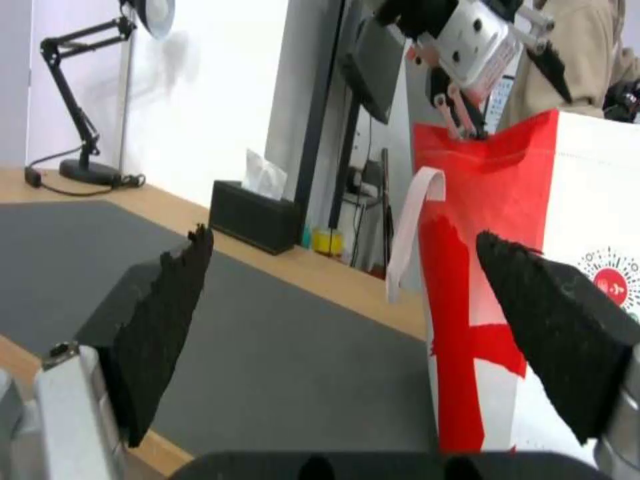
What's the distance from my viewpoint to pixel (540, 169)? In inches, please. The camera is 9.4 in from pixel (540, 169).
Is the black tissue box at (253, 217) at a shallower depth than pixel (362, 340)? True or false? False
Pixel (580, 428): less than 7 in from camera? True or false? True
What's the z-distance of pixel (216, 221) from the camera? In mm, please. Its depth is about 914 mm.
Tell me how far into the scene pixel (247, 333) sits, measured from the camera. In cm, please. It's roughly 46.7 cm from the lens.
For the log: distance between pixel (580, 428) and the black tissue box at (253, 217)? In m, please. I'd say 0.835 m.
